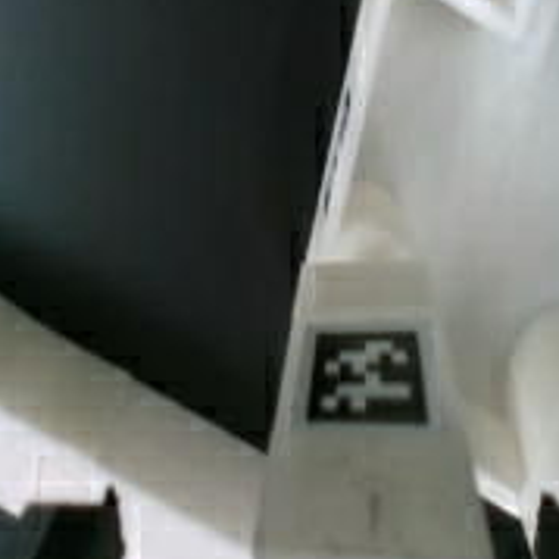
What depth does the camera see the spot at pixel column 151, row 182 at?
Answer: 15.9 centimeters
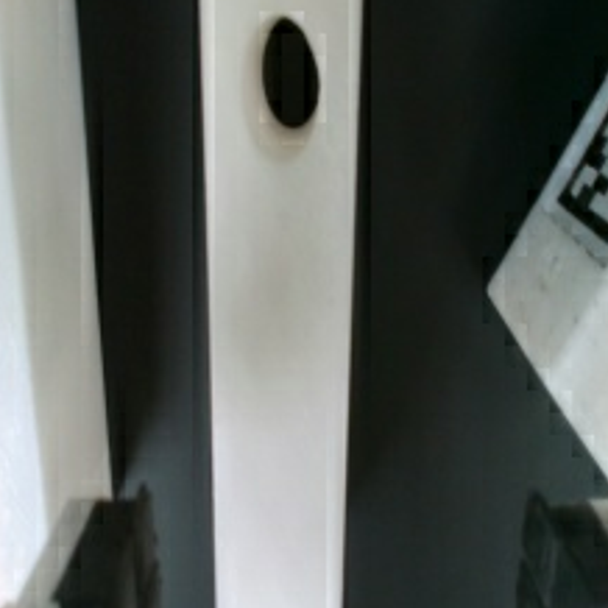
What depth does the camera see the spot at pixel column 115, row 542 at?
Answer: 7.2 centimeters
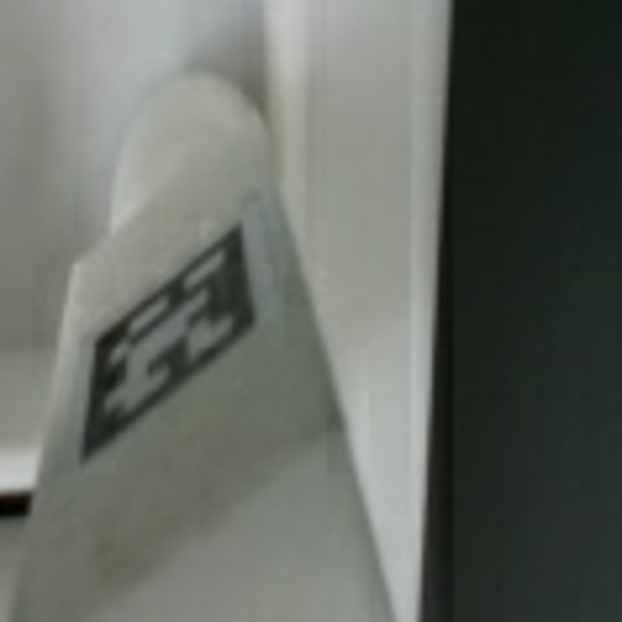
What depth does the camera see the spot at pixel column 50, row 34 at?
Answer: 14.4 centimeters
